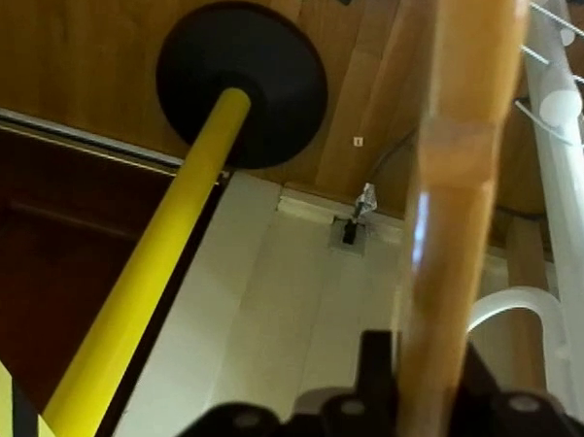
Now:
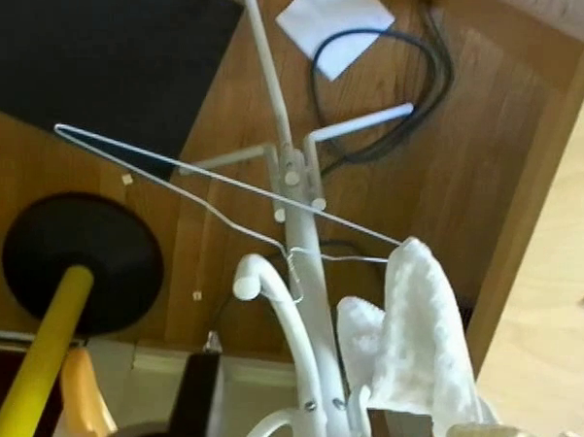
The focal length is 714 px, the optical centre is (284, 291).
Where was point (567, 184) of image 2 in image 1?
out of view
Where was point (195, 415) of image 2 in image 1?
on the gripper
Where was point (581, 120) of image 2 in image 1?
out of view
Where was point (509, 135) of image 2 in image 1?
out of view
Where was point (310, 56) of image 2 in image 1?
out of view
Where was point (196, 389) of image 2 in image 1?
on the gripper
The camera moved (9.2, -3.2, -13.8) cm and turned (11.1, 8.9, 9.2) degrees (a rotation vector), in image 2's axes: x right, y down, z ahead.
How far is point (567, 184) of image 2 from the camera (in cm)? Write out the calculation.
Same point in image 1: out of view, so can't triangulate
Estimated depth: about 74.1 cm
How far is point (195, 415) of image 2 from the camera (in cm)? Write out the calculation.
Same point in image 1: it moves with the camera, so can't triangulate
Estimated depth: about 12.8 cm
